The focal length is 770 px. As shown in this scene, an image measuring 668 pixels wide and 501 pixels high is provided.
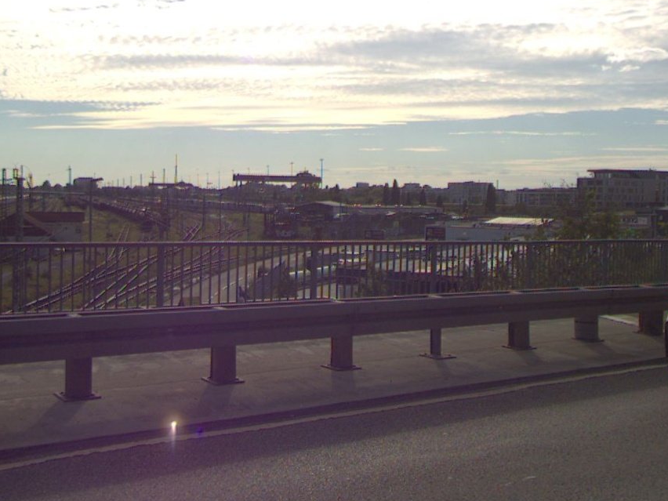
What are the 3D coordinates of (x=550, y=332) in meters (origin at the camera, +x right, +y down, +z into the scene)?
(2.61, 0.96, 10.00)

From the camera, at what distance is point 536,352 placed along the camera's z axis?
29.0ft

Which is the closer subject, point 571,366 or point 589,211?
point 571,366

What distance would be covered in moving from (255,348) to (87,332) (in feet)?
8.28

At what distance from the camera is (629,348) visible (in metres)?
9.51

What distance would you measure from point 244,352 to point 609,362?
13.3 ft

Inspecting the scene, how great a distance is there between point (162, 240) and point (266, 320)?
2.96 meters

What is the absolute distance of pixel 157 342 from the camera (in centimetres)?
594

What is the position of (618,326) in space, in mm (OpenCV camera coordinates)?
(3697, 950, 10879)

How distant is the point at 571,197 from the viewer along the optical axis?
2573 centimetres

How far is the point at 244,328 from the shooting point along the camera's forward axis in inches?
256

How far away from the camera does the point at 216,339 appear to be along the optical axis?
6.29m

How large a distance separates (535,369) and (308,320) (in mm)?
2605

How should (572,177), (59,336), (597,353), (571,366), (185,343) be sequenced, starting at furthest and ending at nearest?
1. (572,177)
2. (597,353)
3. (571,366)
4. (185,343)
5. (59,336)

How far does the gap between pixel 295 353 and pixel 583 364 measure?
3.07m

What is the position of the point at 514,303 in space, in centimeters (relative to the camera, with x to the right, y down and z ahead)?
(194, 55, 884)

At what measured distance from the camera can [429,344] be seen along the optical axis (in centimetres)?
842

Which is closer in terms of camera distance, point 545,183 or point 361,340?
point 361,340

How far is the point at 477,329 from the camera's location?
32.7ft

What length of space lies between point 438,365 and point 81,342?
368 cm

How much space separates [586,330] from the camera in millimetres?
10026

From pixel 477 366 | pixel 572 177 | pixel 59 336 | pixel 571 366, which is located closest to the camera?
pixel 59 336
